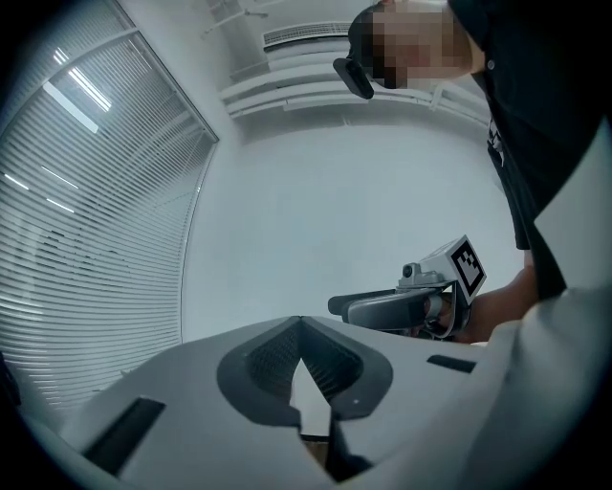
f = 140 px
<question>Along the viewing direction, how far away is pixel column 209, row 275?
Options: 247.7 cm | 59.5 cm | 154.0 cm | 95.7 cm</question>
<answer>95.7 cm</answer>
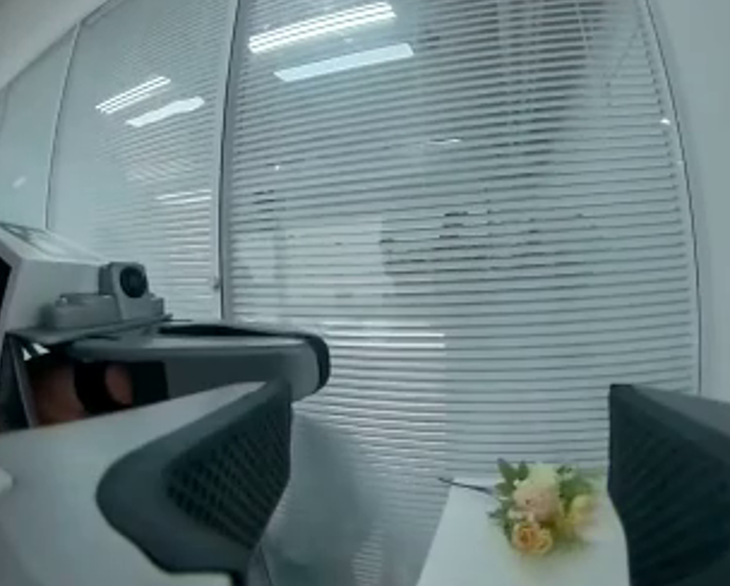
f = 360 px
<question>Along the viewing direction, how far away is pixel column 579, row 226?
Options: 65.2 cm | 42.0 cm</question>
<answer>65.2 cm</answer>
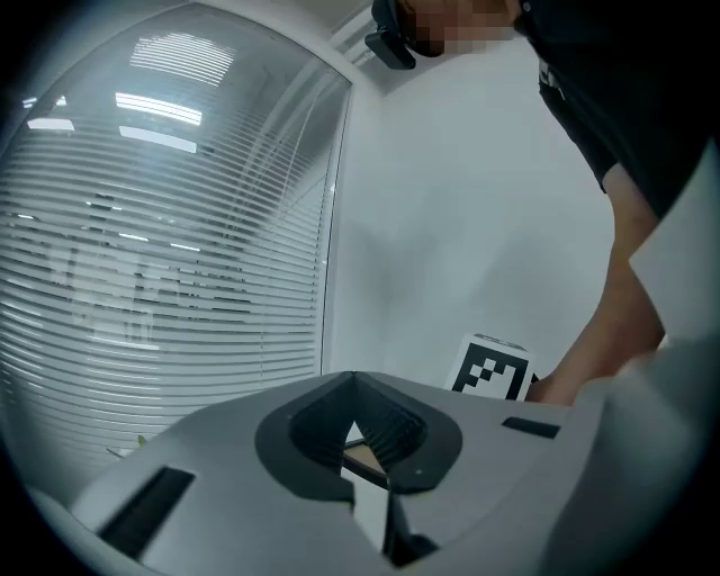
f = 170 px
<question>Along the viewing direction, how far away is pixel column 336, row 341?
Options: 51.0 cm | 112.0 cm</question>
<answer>51.0 cm</answer>
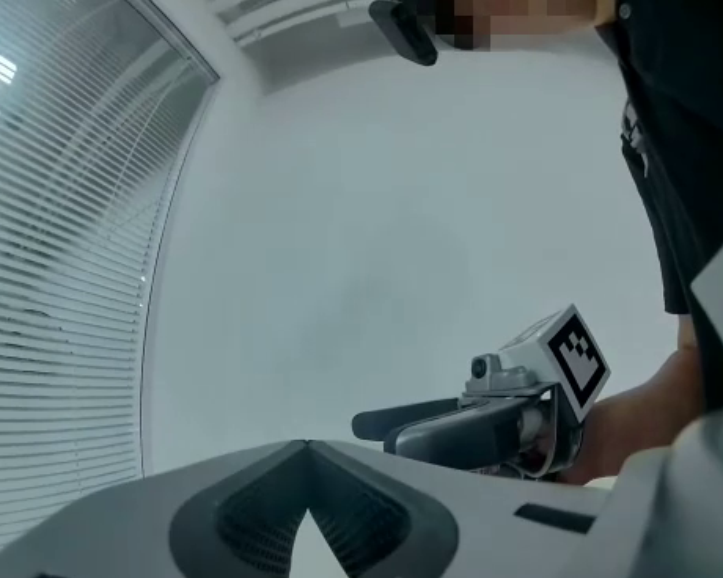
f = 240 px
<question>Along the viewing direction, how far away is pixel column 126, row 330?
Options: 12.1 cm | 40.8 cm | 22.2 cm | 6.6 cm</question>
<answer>40.8 cm</answer>
